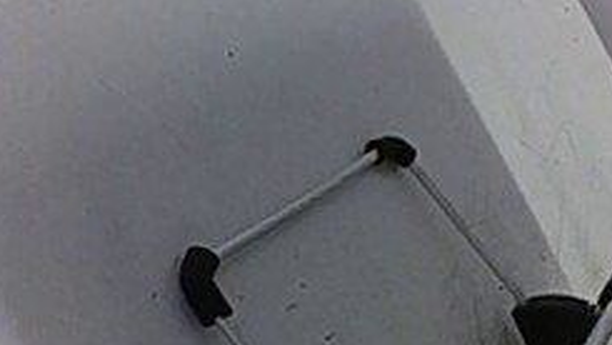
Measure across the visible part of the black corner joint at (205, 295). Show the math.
Actual span ≈ 2.5 cm
Opposite edges: (192, 249), (214, 323)
Span in pixels = √((214 - 192)² + (323 - 249)²) = 77 px
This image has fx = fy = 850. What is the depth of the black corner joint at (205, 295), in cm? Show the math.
Distance = focal length · actual span / span in pixels = 850 · 2.5 / 77 = 27.6 cm
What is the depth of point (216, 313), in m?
0.262
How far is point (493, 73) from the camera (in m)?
0.512
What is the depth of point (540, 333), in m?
0.398
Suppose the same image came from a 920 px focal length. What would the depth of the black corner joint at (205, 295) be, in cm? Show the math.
Distance = focal length · actual span / span in pixels = 920 · 2.5 / 77 = 29.9 cm
